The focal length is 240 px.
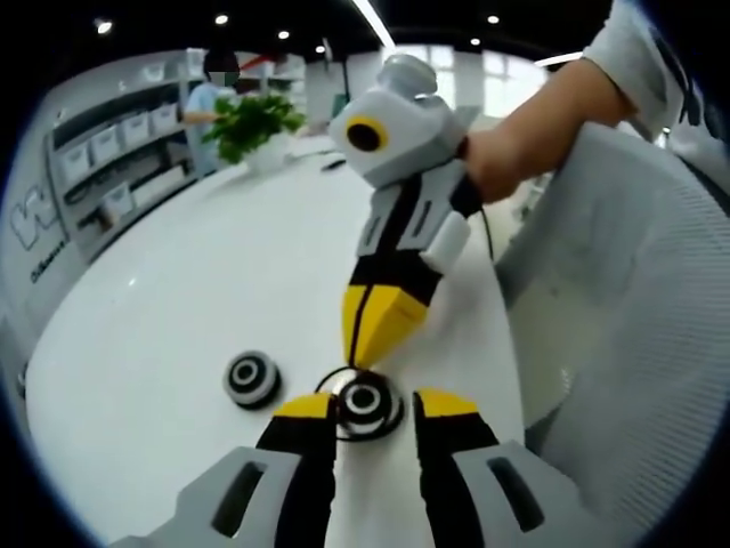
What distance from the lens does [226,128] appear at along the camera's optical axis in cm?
53.4

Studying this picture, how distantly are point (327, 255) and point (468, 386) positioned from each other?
8.01 inches

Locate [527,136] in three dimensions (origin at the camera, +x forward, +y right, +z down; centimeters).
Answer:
(14.9, 13.4, -12.4)

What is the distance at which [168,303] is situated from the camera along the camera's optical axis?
23.4cm

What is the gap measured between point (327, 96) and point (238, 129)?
4.287 meters

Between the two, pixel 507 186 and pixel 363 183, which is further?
pixel 363 183

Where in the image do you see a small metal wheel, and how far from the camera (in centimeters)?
(365,402), 12.6 centimeters

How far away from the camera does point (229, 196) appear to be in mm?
562

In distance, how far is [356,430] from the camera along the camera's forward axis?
0.116 meters

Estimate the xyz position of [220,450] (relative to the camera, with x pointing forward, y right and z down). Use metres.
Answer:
(0.111, -0.103, 0.116)

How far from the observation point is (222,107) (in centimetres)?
53.0

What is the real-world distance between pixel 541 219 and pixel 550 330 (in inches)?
4.18

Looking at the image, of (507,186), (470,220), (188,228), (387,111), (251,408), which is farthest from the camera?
(188,228)

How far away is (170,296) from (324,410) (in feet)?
0.976

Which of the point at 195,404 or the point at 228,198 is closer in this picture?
the point at 195,404

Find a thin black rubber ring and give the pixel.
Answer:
(329,378)

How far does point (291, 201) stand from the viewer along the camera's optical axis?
1.434 ft

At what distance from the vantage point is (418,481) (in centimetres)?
10.0

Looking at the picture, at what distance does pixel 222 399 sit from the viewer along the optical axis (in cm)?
14.3
